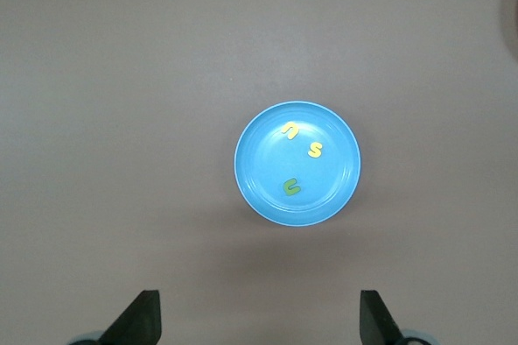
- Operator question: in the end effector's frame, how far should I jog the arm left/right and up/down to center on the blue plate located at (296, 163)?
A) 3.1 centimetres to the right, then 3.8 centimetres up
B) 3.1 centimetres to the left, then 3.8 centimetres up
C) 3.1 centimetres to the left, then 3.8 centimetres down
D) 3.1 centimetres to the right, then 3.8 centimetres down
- A
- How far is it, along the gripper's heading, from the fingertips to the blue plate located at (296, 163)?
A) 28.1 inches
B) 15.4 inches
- B
